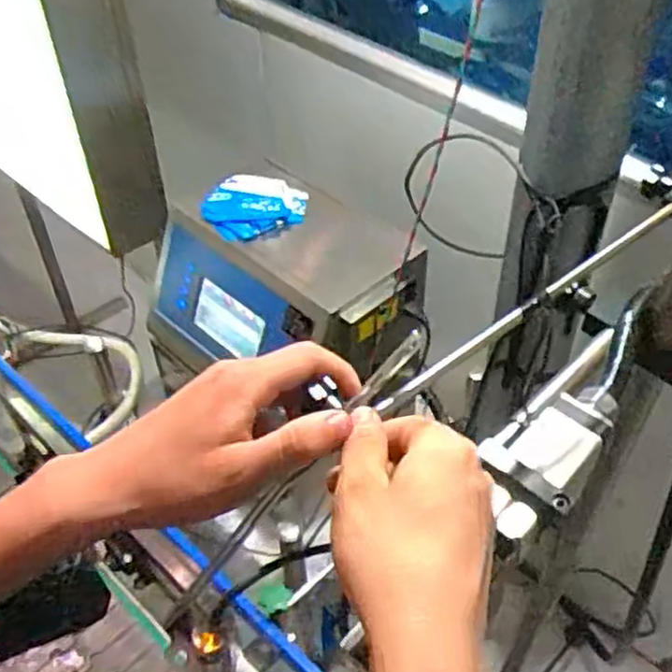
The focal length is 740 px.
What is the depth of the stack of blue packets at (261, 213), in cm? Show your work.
Edge pixels: (201, 202), (304, 216)
Physical size ≈ 16.6 cm
Apparent size = √((304 − 201)² + (216 − 202)²) = 104 px
Distance = focal length × physical size / apparent size = 740 × 16.6 / 104 = 118.1 cm
